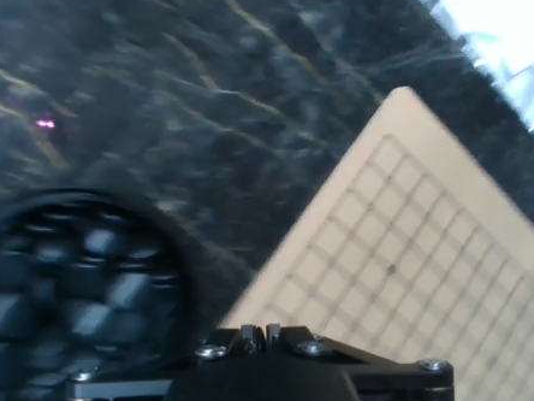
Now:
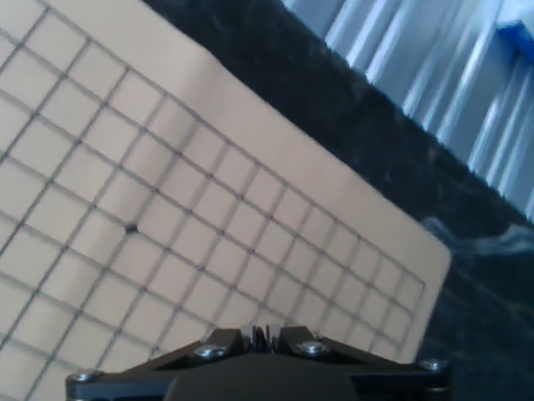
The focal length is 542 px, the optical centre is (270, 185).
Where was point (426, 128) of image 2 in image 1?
out of view
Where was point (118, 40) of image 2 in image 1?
[445, 213]
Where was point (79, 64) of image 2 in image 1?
[422, 231]
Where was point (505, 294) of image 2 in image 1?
out of view
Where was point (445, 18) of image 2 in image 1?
out of view
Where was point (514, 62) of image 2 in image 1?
out of view
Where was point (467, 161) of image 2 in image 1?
out of view
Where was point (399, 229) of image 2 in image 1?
out of view
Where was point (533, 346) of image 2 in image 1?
out of view
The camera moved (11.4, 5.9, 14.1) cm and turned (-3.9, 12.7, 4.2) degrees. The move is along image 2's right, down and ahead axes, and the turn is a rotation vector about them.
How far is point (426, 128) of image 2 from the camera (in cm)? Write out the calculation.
Same point in image 1: out of view, so can't triangulate
Estimated depth ~ 39.1 cm
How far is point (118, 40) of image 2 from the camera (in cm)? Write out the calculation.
Same point in image 1: (445, 213)
Lens distortion: small
Without the rotation = (445, 213) rotated by (3.9, -12.7, -4.2) degrees = (319, 168)
Parallax in x = 319 - 118 = 201 px
Pixels from centre = 319 - 270 = 49 px
Depth = (focal length * move right - pixels from centre * move ahead) / parallax = (542 * 11.4 - 49 * 14.1) / 201 = (6178.8 - 690.9) / 201 = 5487.9 / 201 = 27.3 cm
